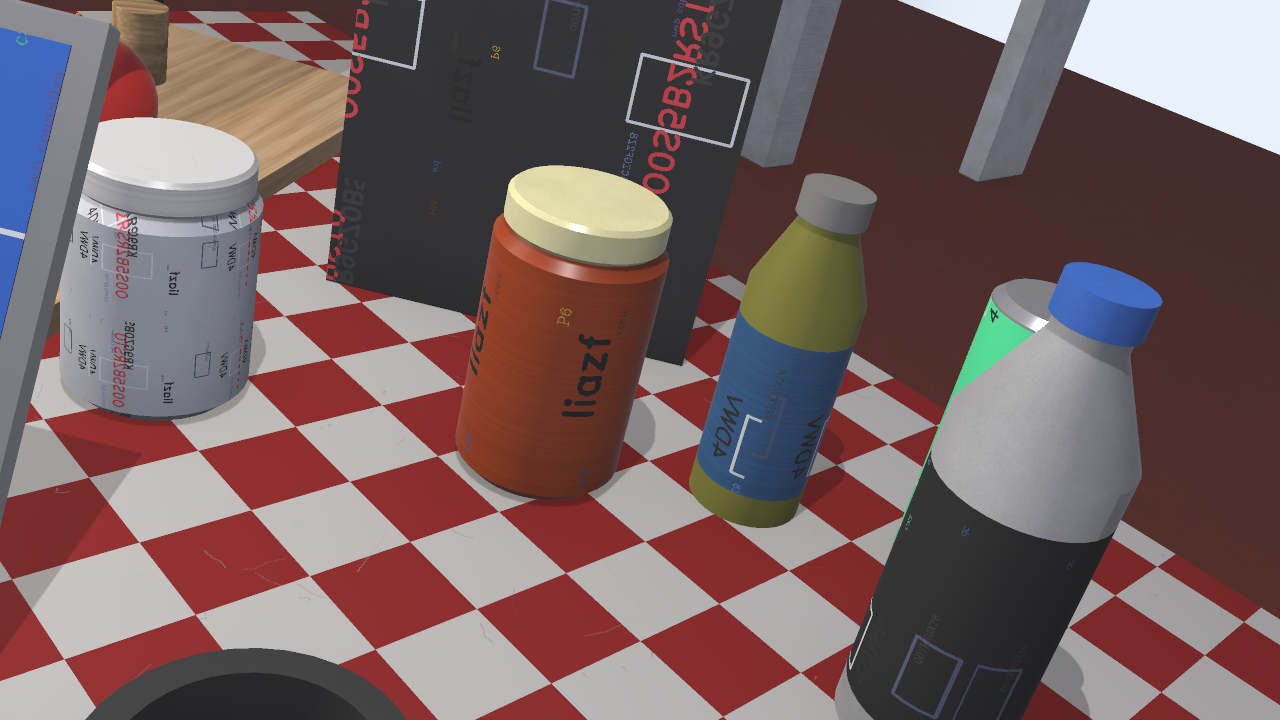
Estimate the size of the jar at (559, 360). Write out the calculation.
Real span ≈ 13.8 cm
Edge pixels: (535, 498), (594, 170)
Span in the image = sqrt((594 - 535)^2 + (498 - 170)^2) = 333 px
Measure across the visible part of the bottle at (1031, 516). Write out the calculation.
Real span ≈ 6.1 cm
Edge pixels: (922, 472), (1106, 546)
Span in the image = sqrt((1106 - 922)^2 + (546 - 472)^2) = 198 px
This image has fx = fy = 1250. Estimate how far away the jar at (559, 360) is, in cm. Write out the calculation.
Depth = focal length * real span / span in the image = 1250 * 13.8 / 333 = 51.8 cm
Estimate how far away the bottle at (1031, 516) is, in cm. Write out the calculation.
Depth = focal length * real span / span in the image = 1250 * 6.1 / 198 = 38.5 cm
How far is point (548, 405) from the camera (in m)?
0.50
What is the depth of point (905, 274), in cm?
260.8
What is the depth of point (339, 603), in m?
0.45
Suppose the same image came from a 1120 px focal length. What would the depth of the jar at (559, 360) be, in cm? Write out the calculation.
Depth = focal length * real span / span in the image = 1120 * 13.8 / 333 = 46.4 cm
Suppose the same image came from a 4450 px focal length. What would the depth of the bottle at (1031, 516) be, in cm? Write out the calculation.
Depth = focal length * real span / span in the image = 4450 * 6.1 / 198 = 137.1 cm
